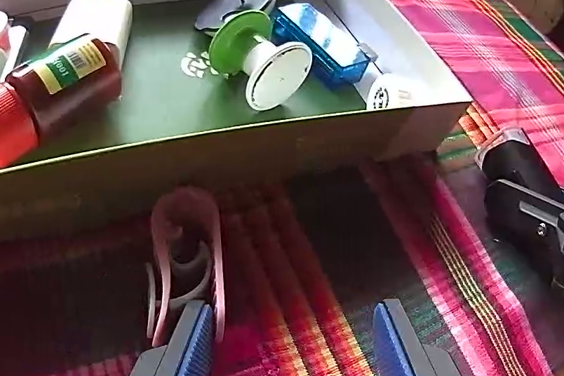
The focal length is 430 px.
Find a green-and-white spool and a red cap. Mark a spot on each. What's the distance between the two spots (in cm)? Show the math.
Green-and-white spool: pixel (260, 64), depth ≈ 15.9 cm
Red cap: pixel (3, 125), depth ≈ 11.9 cm
Difference in the image plane ≈ 8.7 cm
Depth difference = 15.9 - 11.9 = 4.0 cm
Distance = √(difference in the image plane² + depth difference²) = √(8.7² + 4.0²) = 9.6 cm
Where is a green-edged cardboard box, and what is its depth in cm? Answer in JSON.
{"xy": [123, 206], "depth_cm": 13.3}
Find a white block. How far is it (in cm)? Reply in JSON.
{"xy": [95, 22], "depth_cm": 16.4}
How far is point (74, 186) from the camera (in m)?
0.116
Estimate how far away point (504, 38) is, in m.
0.310
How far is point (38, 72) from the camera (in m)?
0.126
